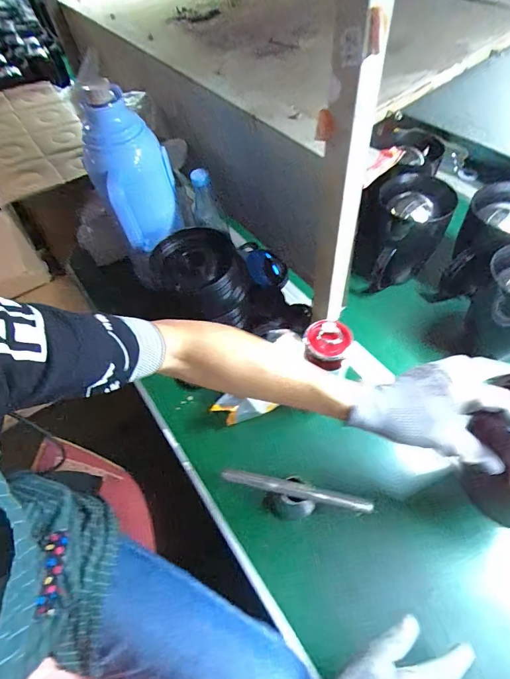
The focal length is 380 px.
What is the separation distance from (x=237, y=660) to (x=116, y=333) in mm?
385

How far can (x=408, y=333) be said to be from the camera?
0.818 metres

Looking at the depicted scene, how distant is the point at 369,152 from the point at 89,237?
570mm

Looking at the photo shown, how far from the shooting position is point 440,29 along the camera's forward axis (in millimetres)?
794

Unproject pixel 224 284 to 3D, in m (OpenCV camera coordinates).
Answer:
(-0.046, -0.084, 0.577)

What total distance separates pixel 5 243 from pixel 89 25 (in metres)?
0.590

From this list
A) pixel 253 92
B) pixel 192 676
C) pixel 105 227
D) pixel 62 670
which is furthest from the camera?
pixel 105 227

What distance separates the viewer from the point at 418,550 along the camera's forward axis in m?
0.514

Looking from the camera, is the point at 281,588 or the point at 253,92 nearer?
the point at 281,588

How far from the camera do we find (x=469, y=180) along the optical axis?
3.238 feet

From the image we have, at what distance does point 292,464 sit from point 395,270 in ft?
1.422

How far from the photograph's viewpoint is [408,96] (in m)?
0.570

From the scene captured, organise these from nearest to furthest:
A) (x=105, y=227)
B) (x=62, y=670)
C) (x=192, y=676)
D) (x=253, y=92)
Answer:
(x=192, y=676), (x=62, y=670), (x=253, y=92), (x=105, y=227)

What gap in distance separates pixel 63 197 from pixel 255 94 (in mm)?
387

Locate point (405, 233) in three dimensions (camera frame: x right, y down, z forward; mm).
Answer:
(286, -201, 719)

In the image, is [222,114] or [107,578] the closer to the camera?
[107,578]

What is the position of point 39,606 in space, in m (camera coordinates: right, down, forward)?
(-0.242, 0.300, 0.425)

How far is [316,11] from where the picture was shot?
2.258 ft

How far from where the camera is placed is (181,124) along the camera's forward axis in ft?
2.473

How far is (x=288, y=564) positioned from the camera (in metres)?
0.544

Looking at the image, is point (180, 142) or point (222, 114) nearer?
point (222, 114)

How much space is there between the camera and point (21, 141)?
2.375ft

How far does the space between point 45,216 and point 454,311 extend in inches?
32.95
